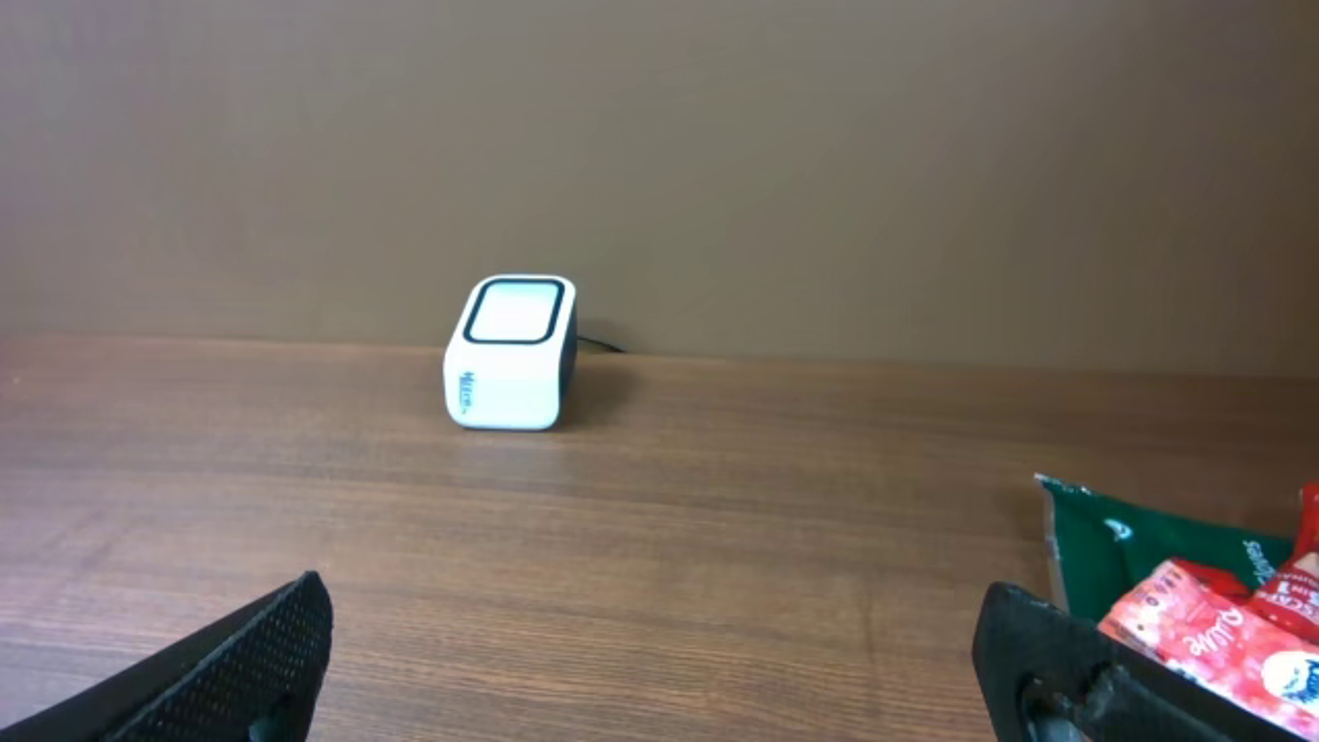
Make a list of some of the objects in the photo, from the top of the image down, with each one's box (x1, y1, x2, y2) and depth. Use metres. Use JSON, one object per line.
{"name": "white cube device", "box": [443, 274, 577, 431], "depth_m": 0.500}
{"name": "green snack bag", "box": [1037, 474, 1292, 620], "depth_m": 0.364}
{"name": "red snack packet", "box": [1171, 559, 1251, 606], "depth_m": 0.338}
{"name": "red snack packet", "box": [1101, 561, 1319, 740], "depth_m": 0.273}

